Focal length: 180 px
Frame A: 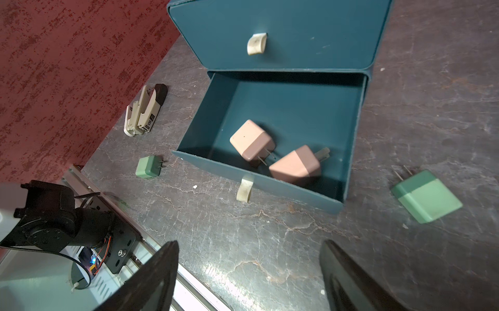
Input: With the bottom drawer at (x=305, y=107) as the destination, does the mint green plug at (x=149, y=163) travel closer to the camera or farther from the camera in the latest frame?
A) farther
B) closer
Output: B
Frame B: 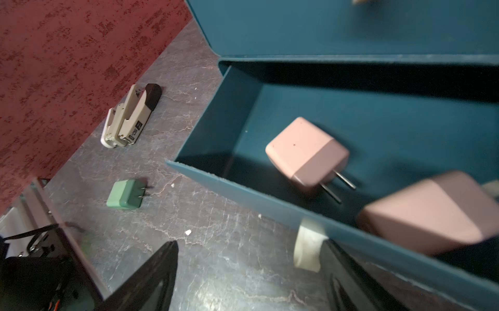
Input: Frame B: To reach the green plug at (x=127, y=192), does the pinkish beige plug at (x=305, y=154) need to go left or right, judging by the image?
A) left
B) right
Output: A
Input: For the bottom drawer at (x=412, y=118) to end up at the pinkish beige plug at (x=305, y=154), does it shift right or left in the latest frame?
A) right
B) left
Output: B
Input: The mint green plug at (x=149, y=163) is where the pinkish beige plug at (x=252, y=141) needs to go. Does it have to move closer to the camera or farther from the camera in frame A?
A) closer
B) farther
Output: B
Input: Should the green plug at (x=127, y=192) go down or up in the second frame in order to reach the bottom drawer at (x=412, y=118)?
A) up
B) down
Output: A
